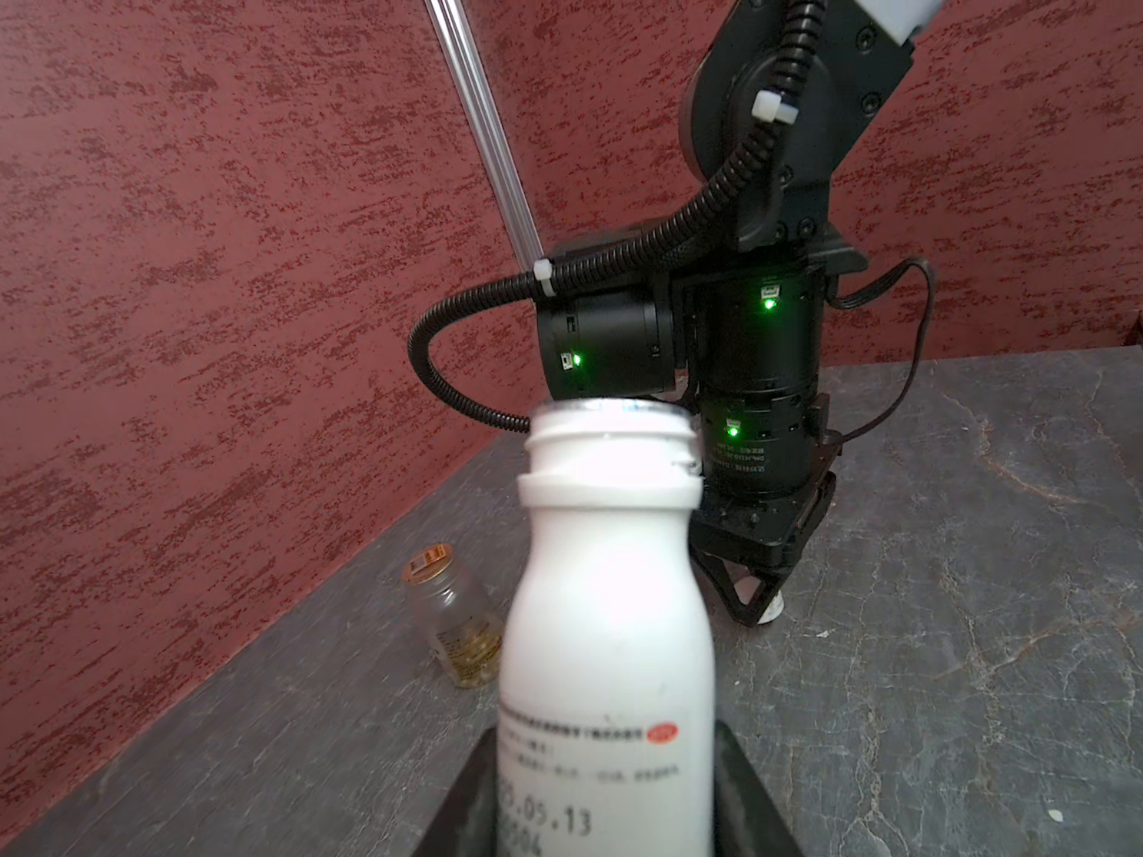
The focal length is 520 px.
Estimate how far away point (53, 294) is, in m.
0.428
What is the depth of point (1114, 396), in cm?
42.4
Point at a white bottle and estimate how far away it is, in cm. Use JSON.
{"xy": [606, 680], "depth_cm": 6.9}
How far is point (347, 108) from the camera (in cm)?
61.6
